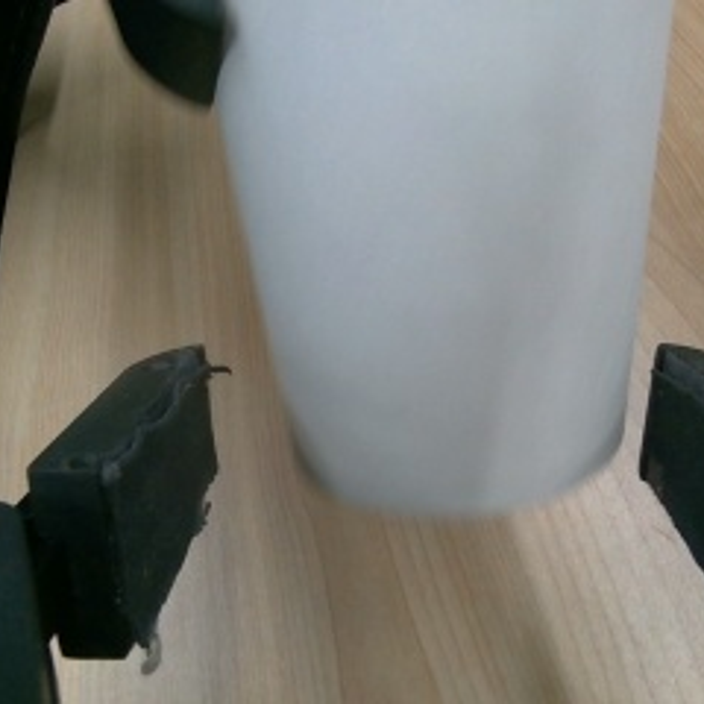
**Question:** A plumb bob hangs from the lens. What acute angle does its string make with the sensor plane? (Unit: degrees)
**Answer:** ~54 deg

